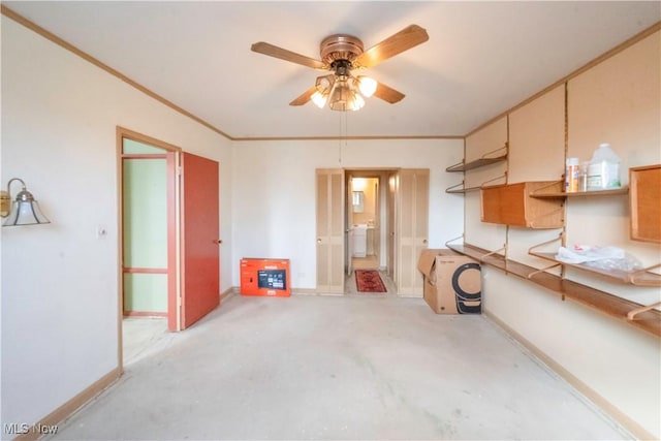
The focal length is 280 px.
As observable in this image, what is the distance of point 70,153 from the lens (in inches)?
73.8

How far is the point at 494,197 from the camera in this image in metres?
2.98

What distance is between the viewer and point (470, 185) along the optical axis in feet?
13.3

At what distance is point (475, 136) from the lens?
12.8 feet

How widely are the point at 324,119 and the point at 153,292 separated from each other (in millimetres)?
3057

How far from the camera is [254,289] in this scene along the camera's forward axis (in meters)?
4.34

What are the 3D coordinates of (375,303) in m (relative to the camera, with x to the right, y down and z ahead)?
(0.66, 1.21, 4.04)

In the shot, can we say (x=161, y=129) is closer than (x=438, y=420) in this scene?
No

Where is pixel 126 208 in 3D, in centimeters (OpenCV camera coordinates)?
(-252, -15, 341)

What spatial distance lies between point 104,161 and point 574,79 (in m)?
3.75

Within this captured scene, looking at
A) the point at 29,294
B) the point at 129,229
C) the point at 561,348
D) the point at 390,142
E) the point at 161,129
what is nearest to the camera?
the point at 29,294

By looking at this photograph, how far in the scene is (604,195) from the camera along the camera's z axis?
1933mm

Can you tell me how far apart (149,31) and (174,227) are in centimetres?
192

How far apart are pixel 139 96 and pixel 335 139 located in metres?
2.60

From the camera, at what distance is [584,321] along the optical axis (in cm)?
211

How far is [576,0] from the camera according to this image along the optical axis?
1455 mm

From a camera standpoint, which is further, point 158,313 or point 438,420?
point 158,313

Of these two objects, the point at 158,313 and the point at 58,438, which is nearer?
the point at 58,438

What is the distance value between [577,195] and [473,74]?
1.22 metres

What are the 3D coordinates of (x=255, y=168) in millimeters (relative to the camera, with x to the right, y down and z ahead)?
(-1209, -834, 4449)

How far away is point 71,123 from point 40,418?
190 centimetres

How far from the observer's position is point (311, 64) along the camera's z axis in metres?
1.68

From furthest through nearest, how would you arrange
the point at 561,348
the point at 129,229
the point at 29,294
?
the point at 129,229, the point at 561,348, the point at 29,294
